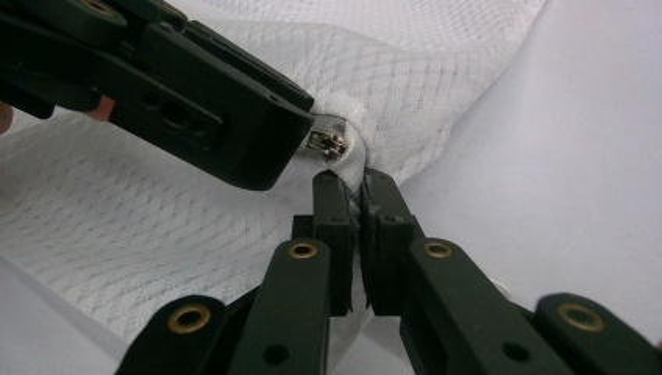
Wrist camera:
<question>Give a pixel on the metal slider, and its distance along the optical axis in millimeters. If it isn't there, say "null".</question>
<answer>328,142, 117 millimetres</answer>
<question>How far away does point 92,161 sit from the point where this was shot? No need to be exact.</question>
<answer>169 millimetres</answer>
